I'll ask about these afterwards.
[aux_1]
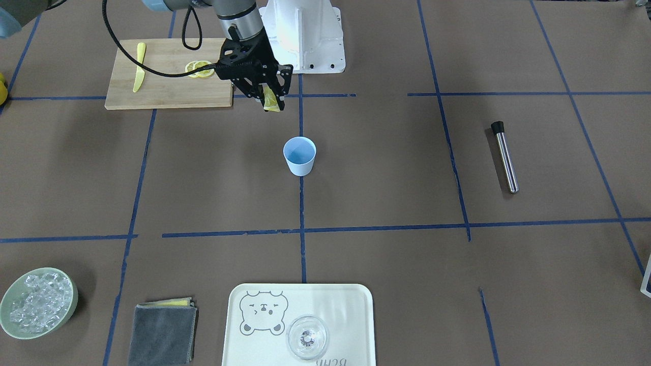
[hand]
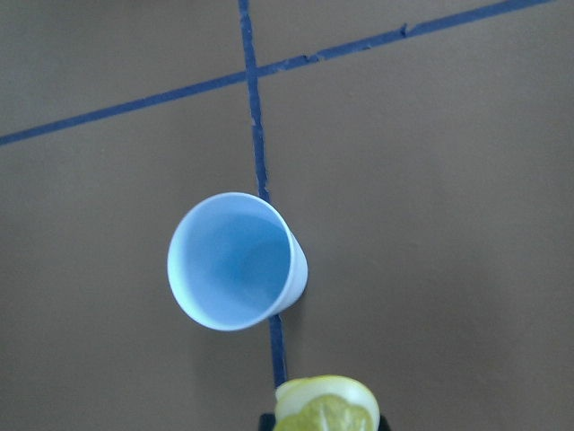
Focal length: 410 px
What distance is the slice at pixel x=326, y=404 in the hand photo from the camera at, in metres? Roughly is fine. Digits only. 0.13
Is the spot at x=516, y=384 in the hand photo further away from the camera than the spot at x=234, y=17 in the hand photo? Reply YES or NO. NO.
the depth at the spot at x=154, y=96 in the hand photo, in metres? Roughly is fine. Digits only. 0.38
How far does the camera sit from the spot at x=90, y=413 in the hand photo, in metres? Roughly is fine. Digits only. 0.33
